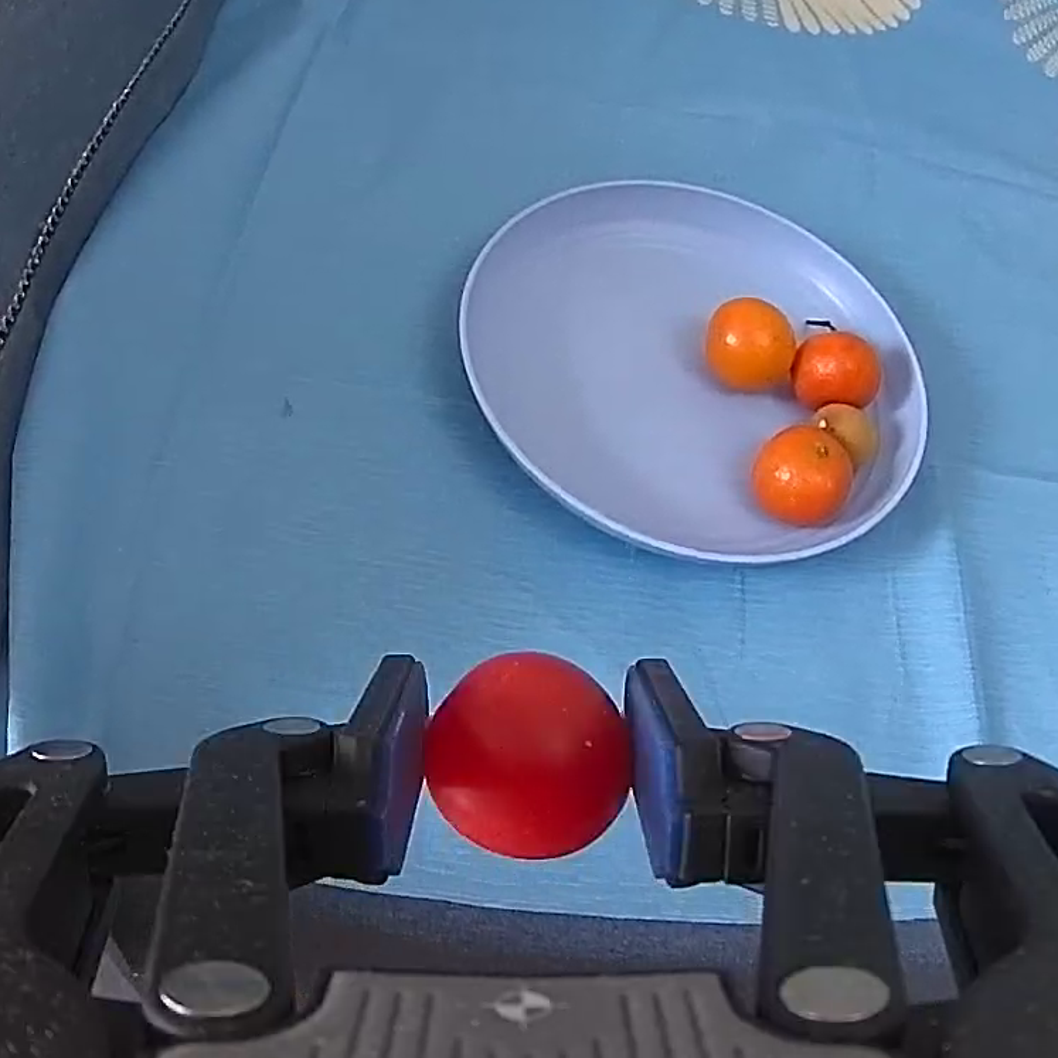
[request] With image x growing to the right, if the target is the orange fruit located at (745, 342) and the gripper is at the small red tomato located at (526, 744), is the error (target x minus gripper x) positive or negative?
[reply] positive
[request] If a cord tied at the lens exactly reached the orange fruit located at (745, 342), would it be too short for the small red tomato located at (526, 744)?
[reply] no
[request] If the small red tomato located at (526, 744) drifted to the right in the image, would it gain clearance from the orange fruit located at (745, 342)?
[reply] no
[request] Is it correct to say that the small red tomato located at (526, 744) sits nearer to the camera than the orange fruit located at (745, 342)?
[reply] yes
